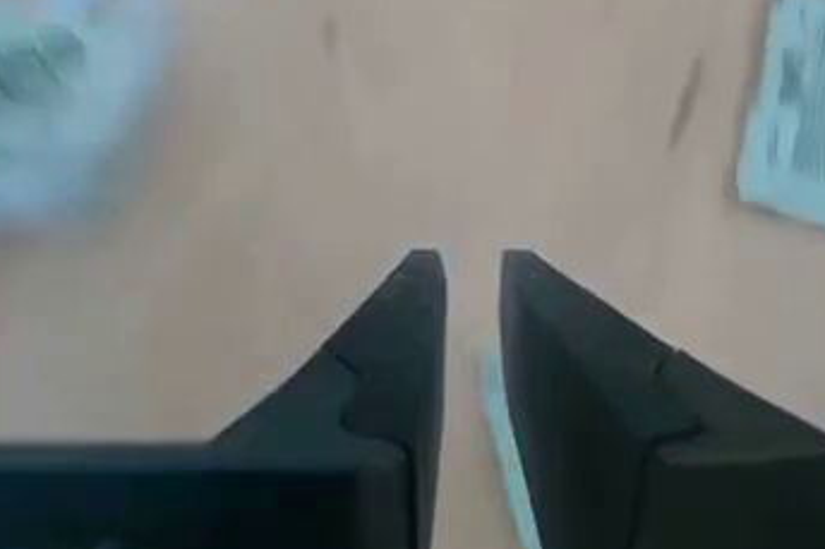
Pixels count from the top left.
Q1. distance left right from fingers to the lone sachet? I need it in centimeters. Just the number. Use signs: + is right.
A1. 9.5

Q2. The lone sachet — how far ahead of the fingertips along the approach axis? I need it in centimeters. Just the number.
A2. 8.9

